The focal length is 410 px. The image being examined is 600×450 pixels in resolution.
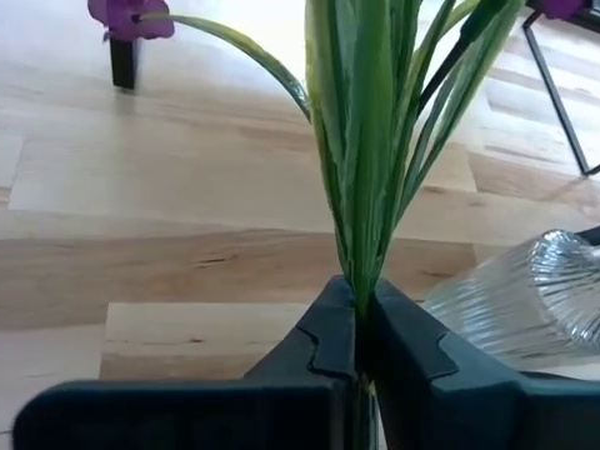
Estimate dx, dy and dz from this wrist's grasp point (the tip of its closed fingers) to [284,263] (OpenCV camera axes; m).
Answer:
(-0.026, 0.003, 0.135)

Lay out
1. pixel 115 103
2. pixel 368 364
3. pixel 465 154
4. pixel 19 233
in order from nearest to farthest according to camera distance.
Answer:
1. pixel 368 364
2. pixel 19 233
3. pixel 115 103
4. pixel 465 154

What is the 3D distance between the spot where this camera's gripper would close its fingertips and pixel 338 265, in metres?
0.148

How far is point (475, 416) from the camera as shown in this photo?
4.3cm

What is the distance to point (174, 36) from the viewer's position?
10.84 inches

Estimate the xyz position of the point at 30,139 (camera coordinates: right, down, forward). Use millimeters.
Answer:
(-138, -44, 216)

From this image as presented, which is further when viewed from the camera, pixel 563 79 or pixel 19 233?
pixel 563 79

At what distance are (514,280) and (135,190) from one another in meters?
0.204

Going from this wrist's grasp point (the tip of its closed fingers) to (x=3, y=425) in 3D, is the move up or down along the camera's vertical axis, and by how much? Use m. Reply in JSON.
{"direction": "down", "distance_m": 0.061}

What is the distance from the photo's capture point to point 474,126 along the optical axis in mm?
365

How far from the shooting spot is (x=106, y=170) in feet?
0.737

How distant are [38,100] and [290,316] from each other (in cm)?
18.0

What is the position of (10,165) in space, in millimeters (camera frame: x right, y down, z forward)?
(-143, -29, 208)

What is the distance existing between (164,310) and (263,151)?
0.117 m

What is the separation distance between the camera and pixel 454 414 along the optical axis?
4.8 cm

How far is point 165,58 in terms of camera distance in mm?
266

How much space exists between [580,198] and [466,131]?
131 millimetres

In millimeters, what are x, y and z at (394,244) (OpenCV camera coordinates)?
(66, 14, 279)

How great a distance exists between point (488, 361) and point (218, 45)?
28.2cm

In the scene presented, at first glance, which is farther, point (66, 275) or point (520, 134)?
point (520, 134)

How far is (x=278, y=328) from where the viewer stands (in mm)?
226

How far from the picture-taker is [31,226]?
0.201 m

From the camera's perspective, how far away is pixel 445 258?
293mm

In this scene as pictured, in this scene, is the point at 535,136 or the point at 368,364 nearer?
the point at 368,364

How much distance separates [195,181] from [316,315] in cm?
17.9

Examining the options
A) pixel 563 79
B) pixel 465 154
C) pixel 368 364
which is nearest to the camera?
pixel 368 364

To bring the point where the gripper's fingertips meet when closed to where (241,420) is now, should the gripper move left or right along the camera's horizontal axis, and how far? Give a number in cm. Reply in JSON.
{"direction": "left", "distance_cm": 2.2}
